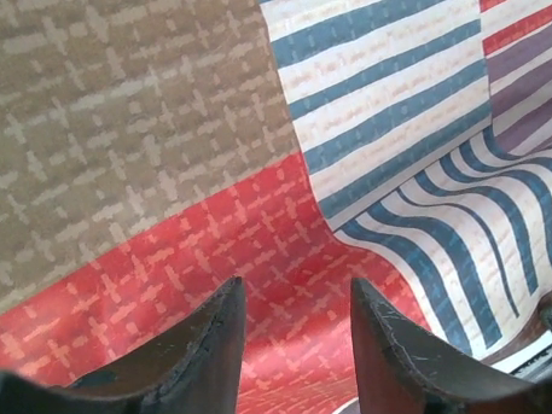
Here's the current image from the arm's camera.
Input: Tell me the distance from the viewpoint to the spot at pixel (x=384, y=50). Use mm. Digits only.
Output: 245
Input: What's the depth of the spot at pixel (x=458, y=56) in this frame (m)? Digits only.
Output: 0.276
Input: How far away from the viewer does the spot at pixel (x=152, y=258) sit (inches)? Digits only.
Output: 7.6
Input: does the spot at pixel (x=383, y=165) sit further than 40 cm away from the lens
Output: No.
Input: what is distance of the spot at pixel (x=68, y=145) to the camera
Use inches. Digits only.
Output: 6.7
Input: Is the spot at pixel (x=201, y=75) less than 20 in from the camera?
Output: Yes.
